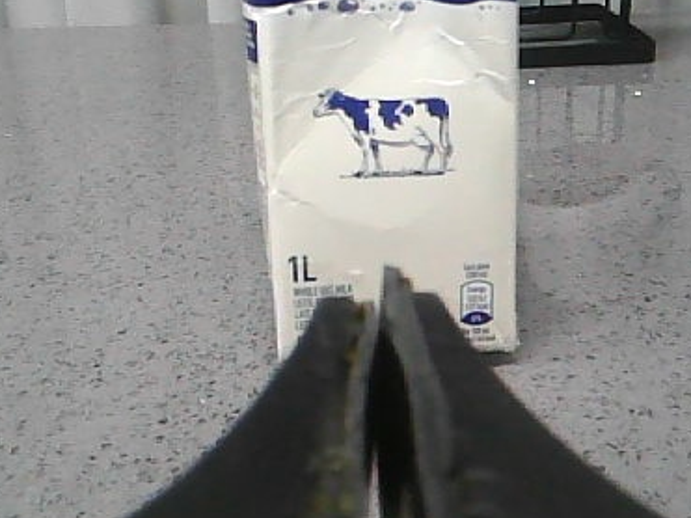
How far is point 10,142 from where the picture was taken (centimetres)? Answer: 50.9cm
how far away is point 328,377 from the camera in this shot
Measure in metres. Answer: 0.090m
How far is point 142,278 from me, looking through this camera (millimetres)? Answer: 357mm
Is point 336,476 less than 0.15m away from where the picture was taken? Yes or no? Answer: yes
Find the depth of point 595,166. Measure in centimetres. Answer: 44.0cm
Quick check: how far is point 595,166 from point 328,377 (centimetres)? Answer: 37.5cm
